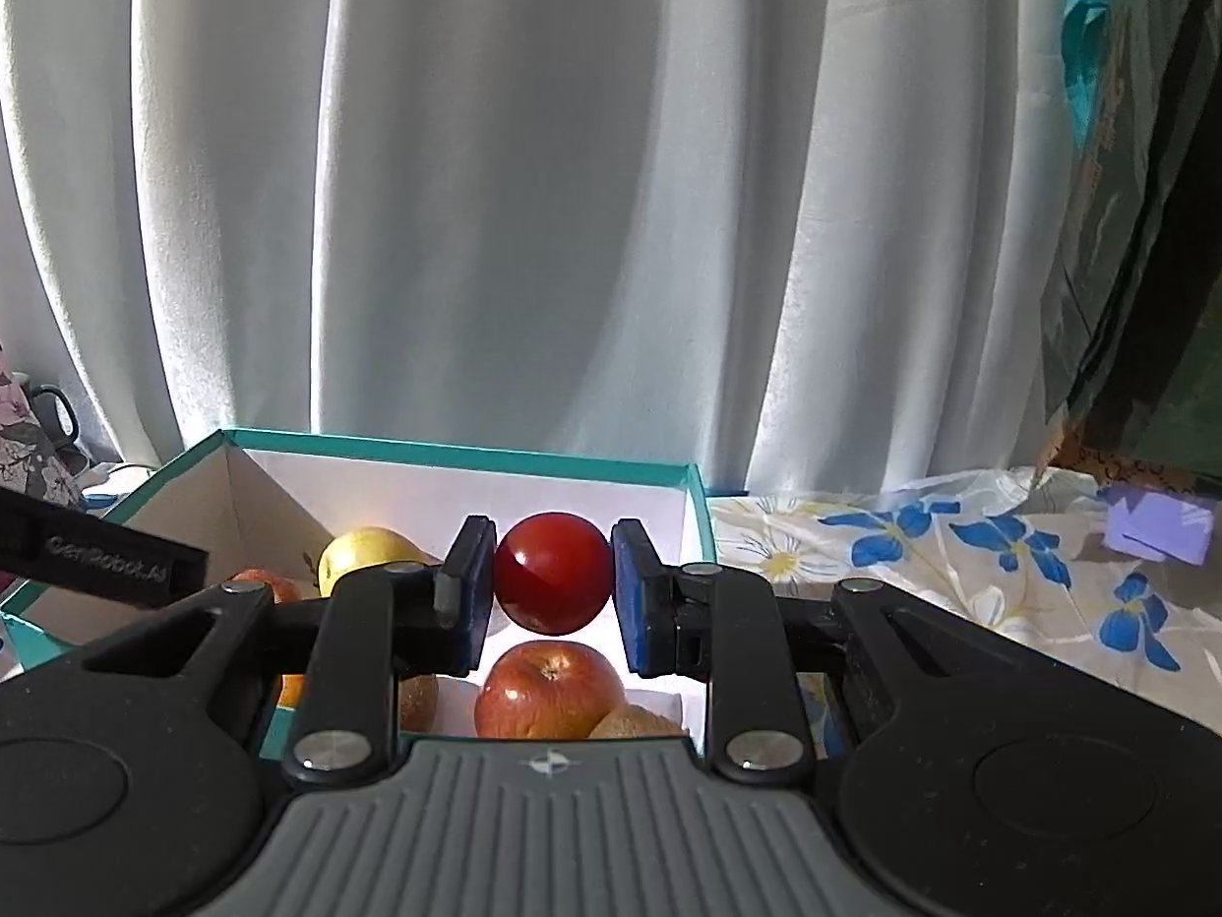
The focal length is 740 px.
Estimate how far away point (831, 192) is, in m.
0.480
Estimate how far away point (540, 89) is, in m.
0.473
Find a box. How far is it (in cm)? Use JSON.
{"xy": [702, 516], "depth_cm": 34.2}
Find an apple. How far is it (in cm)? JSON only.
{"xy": [547, 689], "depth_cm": 29.4}
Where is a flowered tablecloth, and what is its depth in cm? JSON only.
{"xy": [1031, 584], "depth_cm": 42.0}
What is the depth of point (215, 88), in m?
0.455
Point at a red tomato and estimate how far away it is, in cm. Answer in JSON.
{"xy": [552, 569], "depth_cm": 12.9}
